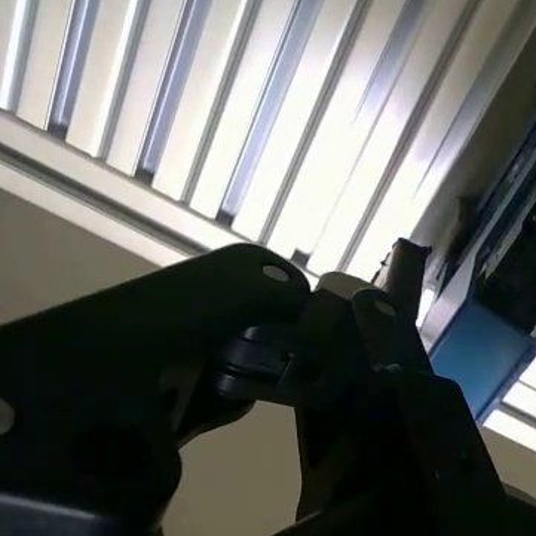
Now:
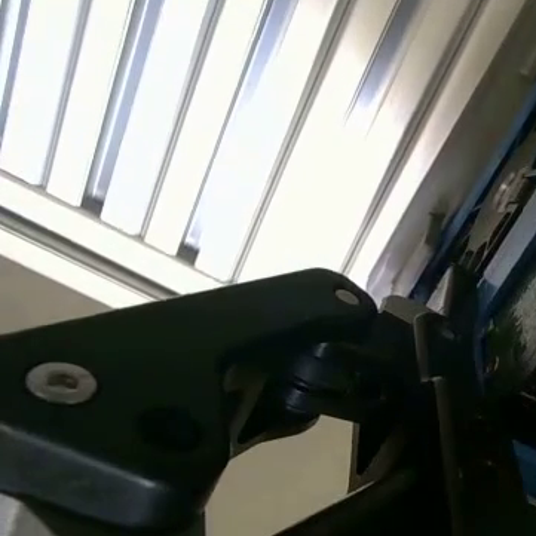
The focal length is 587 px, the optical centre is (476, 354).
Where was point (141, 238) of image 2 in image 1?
[186, 204]
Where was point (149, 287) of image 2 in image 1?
[186, 246]
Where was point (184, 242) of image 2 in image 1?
[222, 208]
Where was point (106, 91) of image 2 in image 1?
[160, 77]
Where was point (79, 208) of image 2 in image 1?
[133, 178]
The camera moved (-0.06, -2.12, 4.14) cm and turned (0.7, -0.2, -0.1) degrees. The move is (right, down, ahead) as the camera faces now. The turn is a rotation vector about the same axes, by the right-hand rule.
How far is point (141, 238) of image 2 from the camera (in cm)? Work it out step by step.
Same point in image 1: (186, 204)
Lens distortion: small
Without the rotation = (186, 204) rotated by (-0.7, 0.2, 0.1) degrees = (190, 211)
Parallax in x = 190 - 141 = 49 px
Pixels from centre = 190 - 476 = -286 px
Depth = (focal length * move right - pixels from centre * move ahead) / parallax = (587 * (-0.06) - (-286) * 4.14) / 49 = (-35.22 - (-1184.04)) / 49 = 1148.82 / 49 = 23.4 cm
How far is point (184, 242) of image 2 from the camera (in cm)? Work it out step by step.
Same point in image 1: (222, 208)
Lens distortion: small
Without the rotation = (222, 208) rotated by (-0.7, 0.2, 0.1) degrees = (225, 215)
Parallax in x = 225 - 184 = 41 px
Pixels from centre = 225 - 476 = -251 px
Depth = (focal length * move right - pixels from centre * move ahead) / parallax = (587 * (-0.06) - (-251) * 4.14) / 41 = (-35.22 - (-1039.14)) / 41 = 1003.92 / 41 = 24.5 cm
